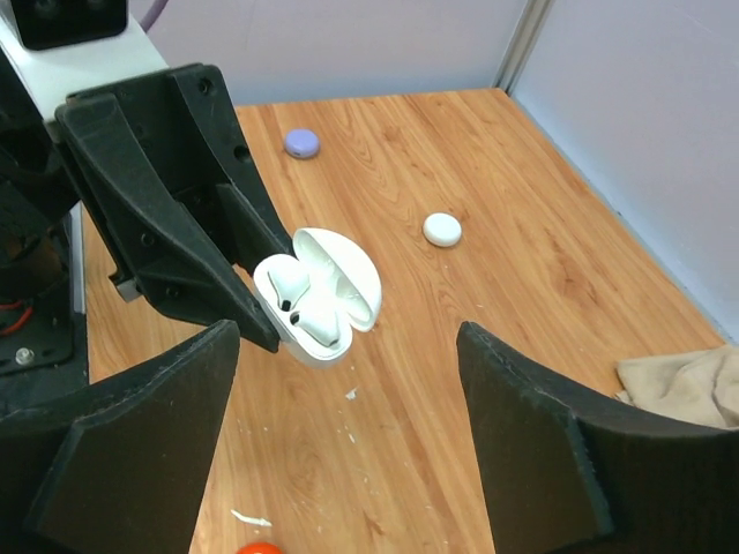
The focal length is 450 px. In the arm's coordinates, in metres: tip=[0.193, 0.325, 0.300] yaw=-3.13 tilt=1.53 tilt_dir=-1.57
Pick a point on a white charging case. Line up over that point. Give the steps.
White charging case: at (344, 277)
Spot straight below the gripper: (338, 360)
Offset right in the image ~ -0.001 m
Offset up in the image ~ 0.027 m
Image right, in the arm's axes = (cos(yaw), sin(yaw)) = (cos(-3.13), sin(-3.13)) = (-1.000, -0.012)
Image up, in the arm's axes = (-sin(yaw), cos(yaw)) = (0.012, -1.000)
Move = offset right * image right + offset up * image up = -0.001 * (-1.000, -0.012) + 0.027 * (0.012, -1.000) = (0.001, -0.027) m
Goal = tip + move = (0.193, 0.325) + (0.001, -0.027) = (0.194, 0.298) m
Length of the move = sqrt(0.001**2 + (-0.027)**2) = 0.027 m
Lined up before moving (within 0.02 m)? 0.027 >= 0.02, so no
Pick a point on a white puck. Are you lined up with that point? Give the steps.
White puck: at (442, 230)
Spot straight below the gripper: (338, 360)
Offset right in the image ~ 0.153 m
Offset up in the image ~ 0.318 m
Image right, in the arm's axes = (cos(yaw), sin(yaw)) = (cos(-3.13), sin(-3.13)) = (-1.000, -0.012)
Image up, in the arm's axes = (-sin(yaw), cos(yaw)) = (0.012, -1.000)
Move = offset right * image right + offset up * image up = 0.153 * (-1.000, -0.012) + 0.318 * (0.012, -1.000) = (-0.149, -0.320) m
Goal = tip + move = (0.193, 0.325) + (-0.149, -0.320) = (0.044, 0.005) m
Length of the move = sqrt((-0.149)**2 + (-0.320)**2) = 0.353 m
Lined up (within 0.02 m)? 0.353 >= 0.02, so no
